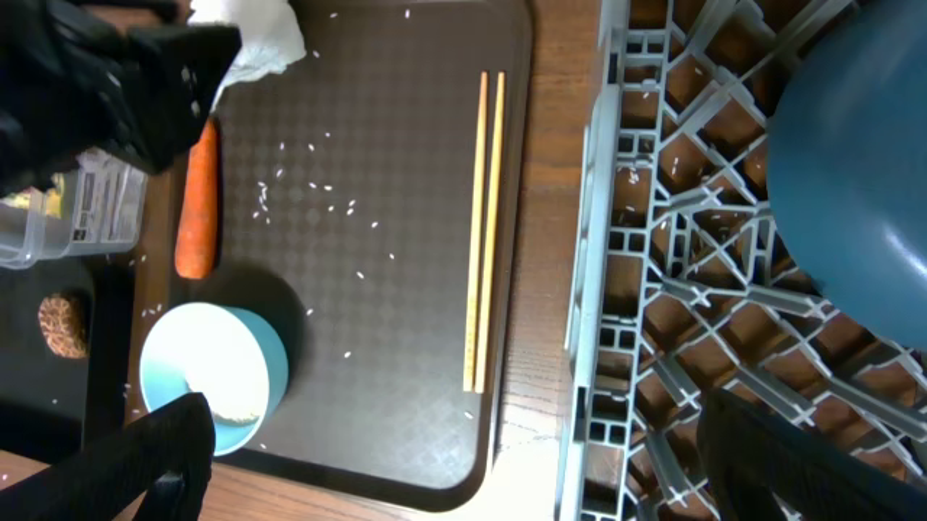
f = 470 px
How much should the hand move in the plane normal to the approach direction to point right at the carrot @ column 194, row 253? left: 8.7 inches and down: 3.4 inches
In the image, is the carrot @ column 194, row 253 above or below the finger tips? above
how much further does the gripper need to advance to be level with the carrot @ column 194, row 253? around 11.1 inches
